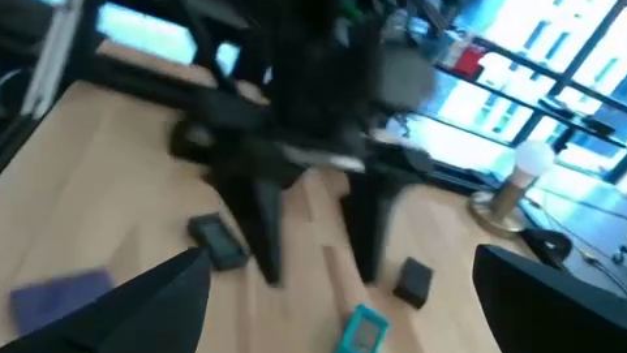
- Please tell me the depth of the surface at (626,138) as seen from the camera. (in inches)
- 160.7 in
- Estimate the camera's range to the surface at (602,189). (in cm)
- 423.5 cm
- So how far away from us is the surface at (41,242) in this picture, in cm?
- 33.4 cm
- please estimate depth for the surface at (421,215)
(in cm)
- 64.5 cm
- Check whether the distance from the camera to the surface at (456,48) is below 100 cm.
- No
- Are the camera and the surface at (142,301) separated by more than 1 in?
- Yes
